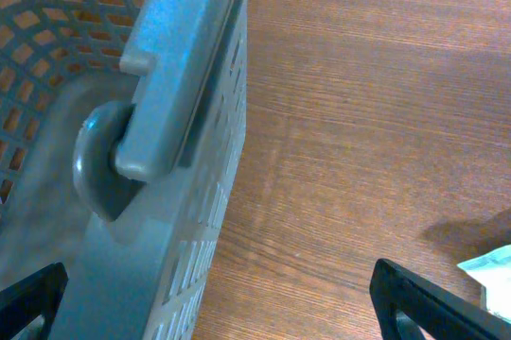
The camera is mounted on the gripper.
axial distance tip to the grey basket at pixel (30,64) - 26.8 centimeters
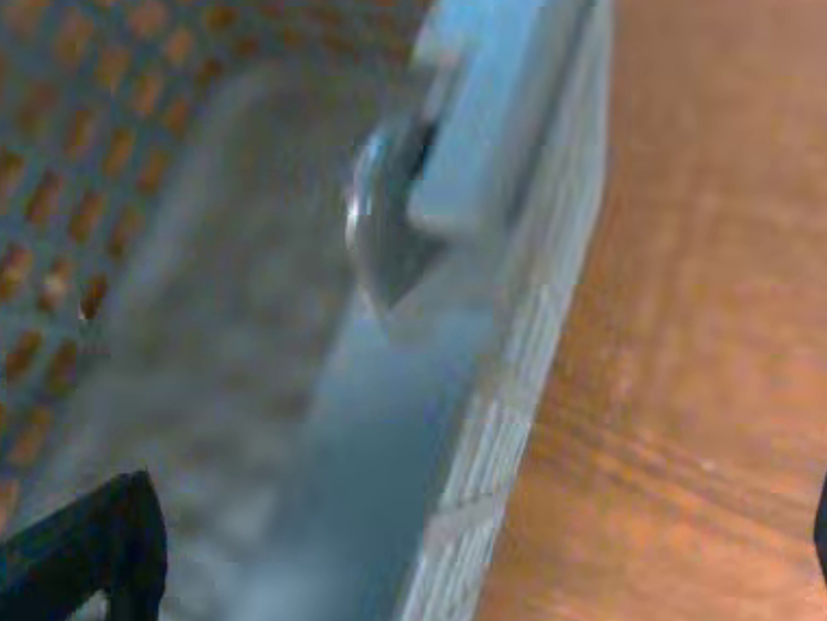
axial distance tip to the grey basket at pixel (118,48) - 27.2 centimeters
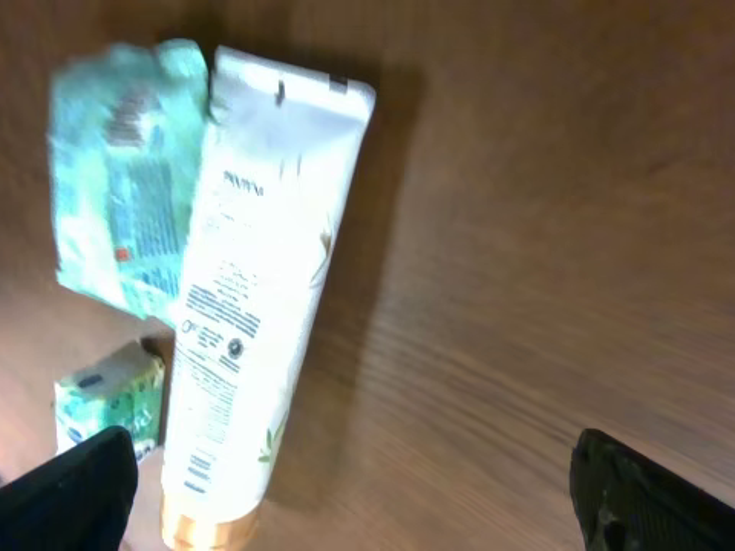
axial distance tip to the white tube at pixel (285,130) - 9.5 centimeters
